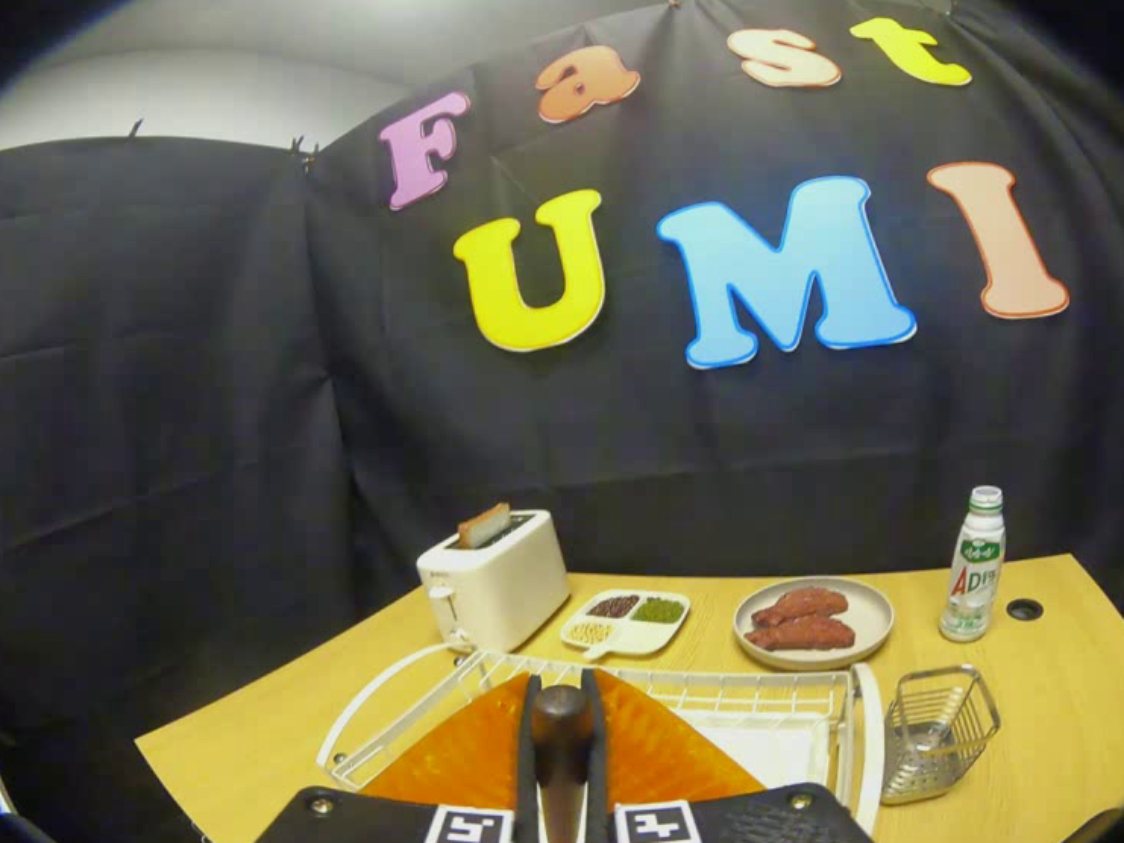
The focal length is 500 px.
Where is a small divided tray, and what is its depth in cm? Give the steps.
Location: (605, 631)
Edges: (559, 629), (687, 615)
Size in the image = √((687 − 559)² + (629 − 615)²) = 129 px
True size ≈ 17.5 cm
Depth = focal length × true size / size in the image = 500 × 17.5 / 129 = 67.8 cm
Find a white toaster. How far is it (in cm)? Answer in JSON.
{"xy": [498, 586], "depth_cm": 59.8}
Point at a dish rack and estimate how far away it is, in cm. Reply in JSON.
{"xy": [788, 719], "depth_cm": 37.5}
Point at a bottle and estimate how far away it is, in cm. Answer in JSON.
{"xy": [983, 529], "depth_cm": 36.5}
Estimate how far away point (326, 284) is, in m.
1.00
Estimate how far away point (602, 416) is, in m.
0.82
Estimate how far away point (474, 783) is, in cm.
8.2
